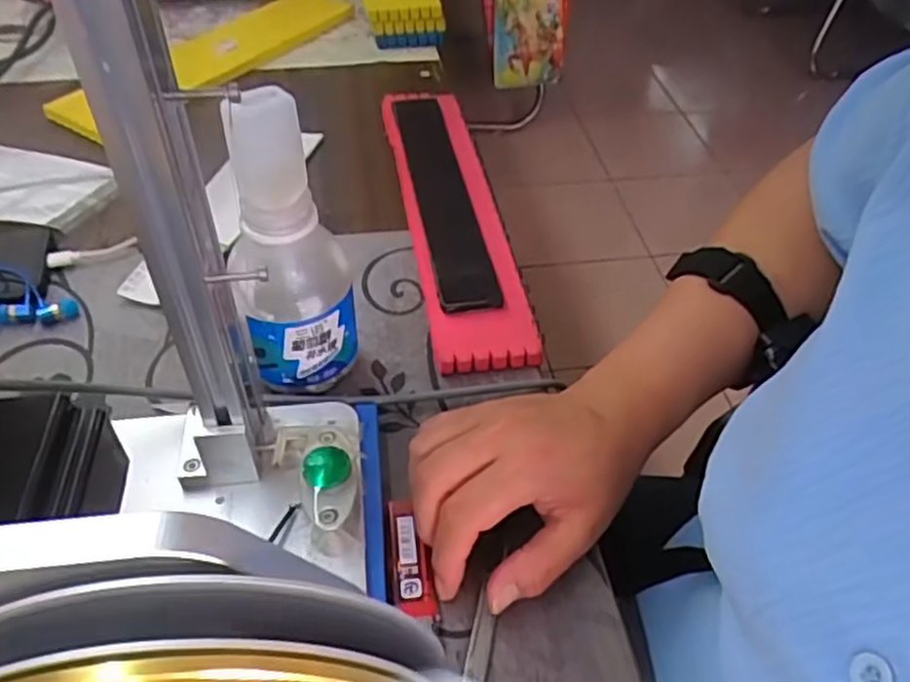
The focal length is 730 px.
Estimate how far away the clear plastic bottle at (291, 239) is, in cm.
39.0
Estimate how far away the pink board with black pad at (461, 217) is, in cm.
55.4
